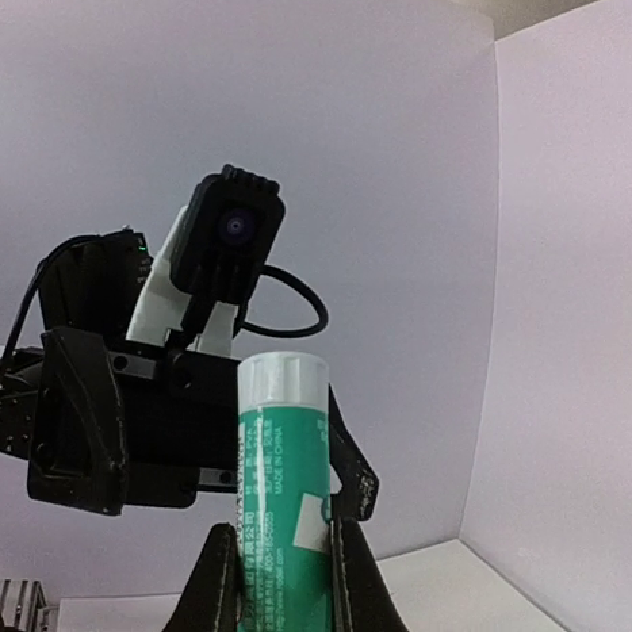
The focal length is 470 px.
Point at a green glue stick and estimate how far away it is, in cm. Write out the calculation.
Position in the image: (284, 470)
Endpoints: (238, 492), (329, 491)
Apparent span = √((329 - 238)² + (492 - 491)²) = 91 px
True span ≈ 1.8 cm
Distance = focal length × true span / apparent span = 470 × 1.8 / 91 = 9.3 cm
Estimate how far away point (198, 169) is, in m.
0.553
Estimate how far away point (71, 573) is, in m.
0.572
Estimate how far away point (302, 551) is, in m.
0.080
